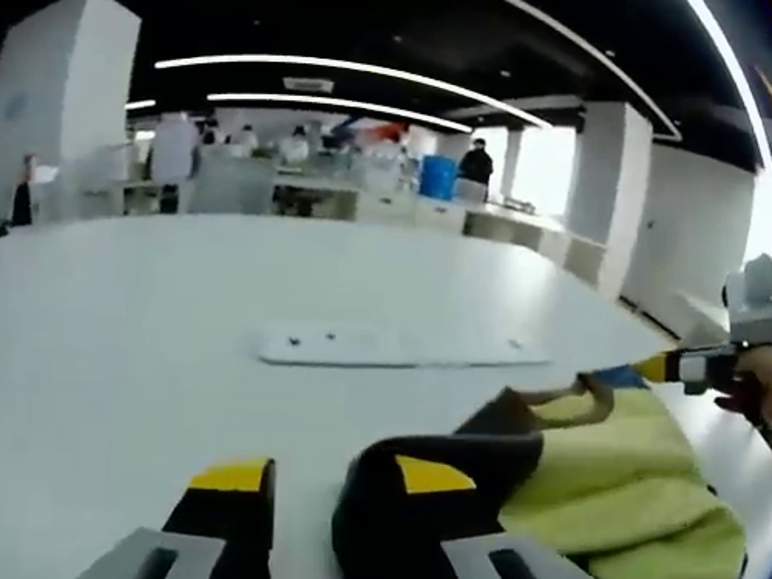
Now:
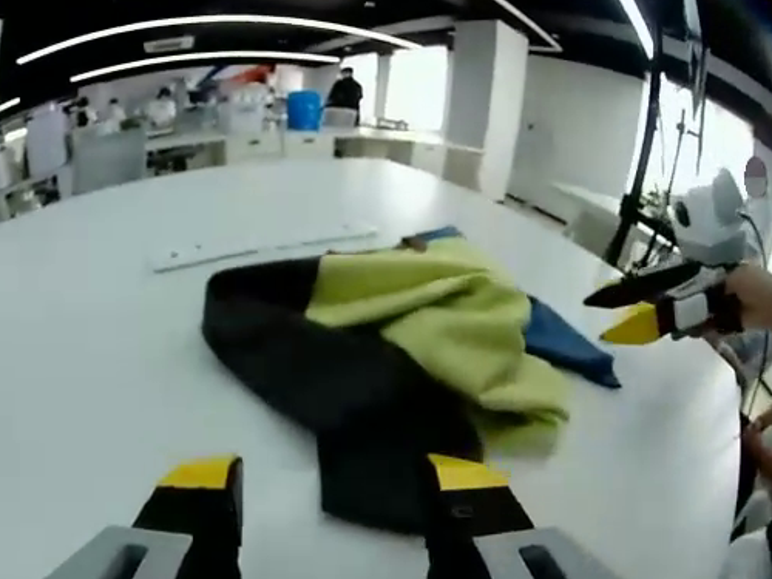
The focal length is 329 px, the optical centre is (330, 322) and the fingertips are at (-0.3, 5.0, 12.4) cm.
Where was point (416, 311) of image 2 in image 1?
[641, 546]
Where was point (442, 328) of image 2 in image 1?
out of view
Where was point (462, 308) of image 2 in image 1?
[686, 547]
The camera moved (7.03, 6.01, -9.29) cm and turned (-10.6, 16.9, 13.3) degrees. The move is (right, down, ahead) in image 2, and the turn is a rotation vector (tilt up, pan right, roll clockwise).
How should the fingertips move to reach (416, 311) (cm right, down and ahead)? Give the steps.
Same point in image 1: (641, 546)
Lens distortion: too large to triangulate
Depth ≈ 21.5 cm
Right of the camera ≈ 5.8 cm
Down from the camera ≈ -0.7 cm
Offset = (right, down, depth) − fingertips = (5.8, -0.7, 21.5) − (-0.3, 5.0, 12.4) = (6.1, -5.7, 9.1) cm
Would closing now pinch that exact spot? no
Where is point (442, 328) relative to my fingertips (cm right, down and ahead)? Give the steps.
Same point in image 1: out of view, so can't triangulate
Depth ≈ 19.4 cm
Right of the camera ≈ 6.9 cm
Down from the camera ≈ 0.4 cm
Offset = (right, down, depth) − fingertips = (6.9, 0.4, 19.4) − (-0.3, 5.0, 12.4) = (7.2, -4.6, 7.0) cm
Would closing now pinch that exact spot? no
